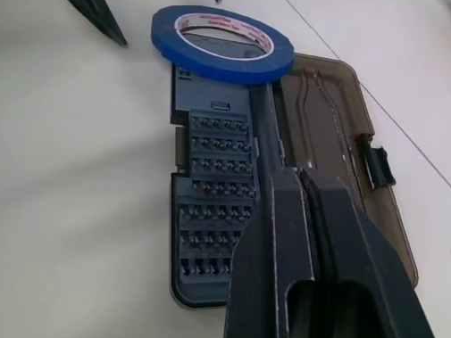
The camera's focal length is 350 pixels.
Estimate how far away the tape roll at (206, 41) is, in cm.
25.5
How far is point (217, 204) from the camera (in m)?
0.218
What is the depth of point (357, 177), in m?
0.281
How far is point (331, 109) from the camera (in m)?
0.313
